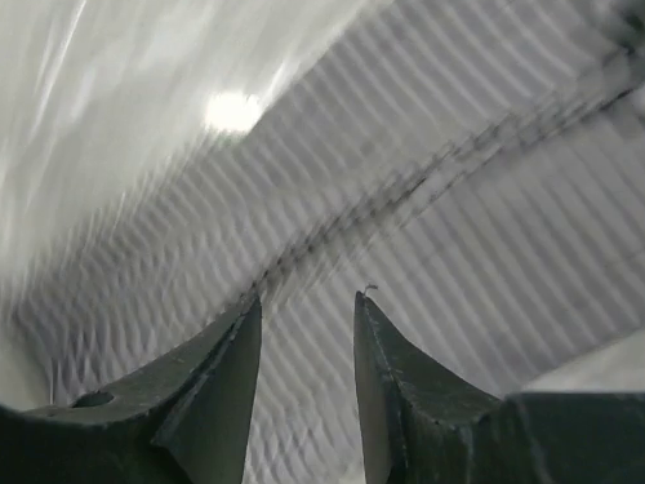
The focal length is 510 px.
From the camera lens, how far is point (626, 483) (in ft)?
0.098

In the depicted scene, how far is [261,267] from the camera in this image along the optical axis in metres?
0.281

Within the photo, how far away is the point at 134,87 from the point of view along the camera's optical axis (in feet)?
1.003

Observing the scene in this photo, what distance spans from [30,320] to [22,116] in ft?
0.445

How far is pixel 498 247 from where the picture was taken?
241 millimetres

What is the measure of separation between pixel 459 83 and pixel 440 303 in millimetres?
108

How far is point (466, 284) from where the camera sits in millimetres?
246

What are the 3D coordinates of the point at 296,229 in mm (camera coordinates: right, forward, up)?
(-14, 274, 7)

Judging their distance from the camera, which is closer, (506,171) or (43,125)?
(506,171)

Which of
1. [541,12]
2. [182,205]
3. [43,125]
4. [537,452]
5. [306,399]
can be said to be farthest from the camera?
[43,125]

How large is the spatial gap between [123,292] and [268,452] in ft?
0.427

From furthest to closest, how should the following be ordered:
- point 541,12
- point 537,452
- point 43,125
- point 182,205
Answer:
1. point 43,125
2. point 182,205
3. point 541,12
4. point 537,452

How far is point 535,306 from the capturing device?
23.6 cm

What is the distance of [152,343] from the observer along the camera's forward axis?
12.01 inches

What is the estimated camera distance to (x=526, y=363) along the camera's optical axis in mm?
238

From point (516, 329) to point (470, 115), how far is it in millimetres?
105

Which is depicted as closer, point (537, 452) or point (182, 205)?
point (537, 452)

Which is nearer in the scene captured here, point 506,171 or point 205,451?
point 205,451

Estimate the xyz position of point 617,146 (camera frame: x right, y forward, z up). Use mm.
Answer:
(132, 224, 43)

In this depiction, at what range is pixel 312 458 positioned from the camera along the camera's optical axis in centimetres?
27.3

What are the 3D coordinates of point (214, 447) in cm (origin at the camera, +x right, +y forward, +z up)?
(-2.0, 9.2, -3.7)

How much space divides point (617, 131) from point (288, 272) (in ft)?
0.564

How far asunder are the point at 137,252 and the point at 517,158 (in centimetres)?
22.0
